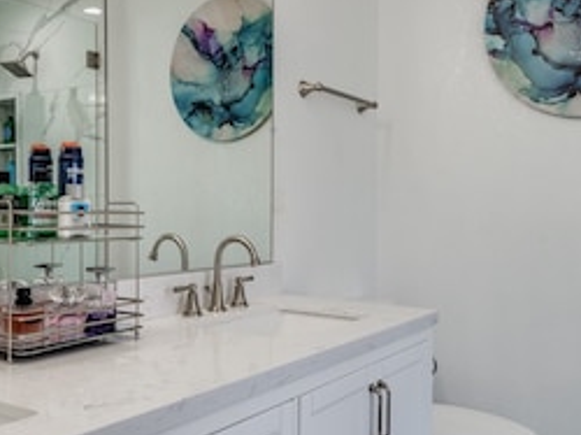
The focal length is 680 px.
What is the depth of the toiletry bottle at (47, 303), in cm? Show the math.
Edge pixels: (43, 261), (50, 336)
Actual size ≈ 14.6 cm
Apparent size = √((50 - 43)² + (336 - 261)²) = 75 px
Depth = focal length × actual size / apparent size = 680 × 14.6 / 75 = 132.4 cm
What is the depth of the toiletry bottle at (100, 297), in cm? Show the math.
Edge pixels: (103, 265), (100, 337)
Actual size ≈ 14.7 cm
Apparent size = √((103 - 100)² + (337 - 265)²) = 72 px
Depth = focal length × actual size / apparent size = 680 × 14.7 / 72 = 138.8 cm
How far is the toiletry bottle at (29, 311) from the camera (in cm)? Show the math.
Edge pixels: (26, 283), (18, 340)
Actual size ≈ 10.2 cm
Apparent size = √((26 - 18)² + (340 - 283)²) = 58 px
Depth = focal length × actual size / apparent size = 680 × 10.2 / 58 = 119.6 cm
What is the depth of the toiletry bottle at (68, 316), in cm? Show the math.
Edge pixels: (66, 284), (70, 341)
Actual size ≈ 10.9 cm
Apparent size = √((70 - 66)² + (341 - 284)²) = 57 px
Depth = focal length × actual size / apparent size = 680 × 10.9 / 57 = 130.0 cm
